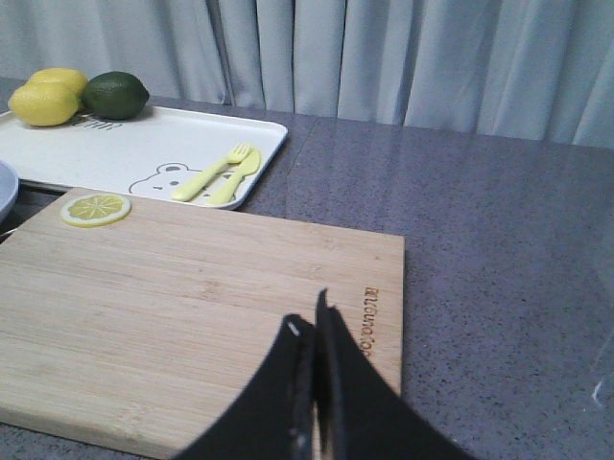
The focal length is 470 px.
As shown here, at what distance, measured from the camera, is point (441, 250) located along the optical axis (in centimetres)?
45.0

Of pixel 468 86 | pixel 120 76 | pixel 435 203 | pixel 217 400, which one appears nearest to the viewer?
pixel 217 400

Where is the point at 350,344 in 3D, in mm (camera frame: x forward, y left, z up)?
(95, -9, -25)

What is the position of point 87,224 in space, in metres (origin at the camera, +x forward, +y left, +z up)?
(0.414, 0.188, -0.005)

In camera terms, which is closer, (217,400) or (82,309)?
(217,400)

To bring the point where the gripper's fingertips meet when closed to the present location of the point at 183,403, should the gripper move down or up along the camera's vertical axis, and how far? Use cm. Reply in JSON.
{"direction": "down", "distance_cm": 7.3}

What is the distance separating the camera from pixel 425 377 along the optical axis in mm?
315

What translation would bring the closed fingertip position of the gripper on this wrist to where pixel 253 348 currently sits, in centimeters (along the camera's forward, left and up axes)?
(19.0, 3.5, -5.2)

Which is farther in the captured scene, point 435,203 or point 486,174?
point 486,174

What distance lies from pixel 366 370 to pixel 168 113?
0.68 meters

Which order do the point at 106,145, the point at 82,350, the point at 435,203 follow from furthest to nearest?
the point at 106,145, the point at 435,203, the point at 82,350

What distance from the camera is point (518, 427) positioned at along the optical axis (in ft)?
0.94

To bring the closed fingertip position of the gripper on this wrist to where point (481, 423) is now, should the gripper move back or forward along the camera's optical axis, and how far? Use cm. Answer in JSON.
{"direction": "forward", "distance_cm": 17.1}

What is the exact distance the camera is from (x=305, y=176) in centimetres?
57.0

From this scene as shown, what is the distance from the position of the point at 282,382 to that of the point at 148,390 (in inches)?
8.79

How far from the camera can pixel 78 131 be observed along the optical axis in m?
0.63

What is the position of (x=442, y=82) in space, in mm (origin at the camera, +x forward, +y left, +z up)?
(713, -208, 204)

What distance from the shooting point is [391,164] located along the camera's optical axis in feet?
2.03

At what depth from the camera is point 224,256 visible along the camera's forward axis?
1.280ft

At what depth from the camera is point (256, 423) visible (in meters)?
0.07

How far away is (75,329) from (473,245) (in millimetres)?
351

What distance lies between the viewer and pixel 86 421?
10.09 inches

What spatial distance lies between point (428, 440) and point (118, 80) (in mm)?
678

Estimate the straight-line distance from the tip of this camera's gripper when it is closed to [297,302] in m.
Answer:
0.23

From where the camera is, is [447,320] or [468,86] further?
[468,86]

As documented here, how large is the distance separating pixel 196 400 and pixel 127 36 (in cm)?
67.8

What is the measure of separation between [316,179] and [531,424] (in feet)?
1.14
